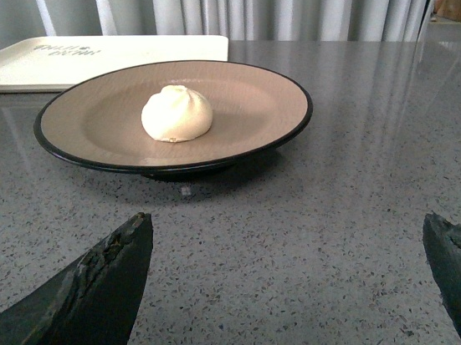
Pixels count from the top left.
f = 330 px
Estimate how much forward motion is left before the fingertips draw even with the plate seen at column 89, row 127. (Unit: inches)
6.5 in.
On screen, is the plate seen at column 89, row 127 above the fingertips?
Yes.
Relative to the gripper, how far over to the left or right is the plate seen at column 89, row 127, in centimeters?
Left by 14.2 cm.
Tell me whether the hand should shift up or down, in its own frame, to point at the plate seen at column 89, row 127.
Down.
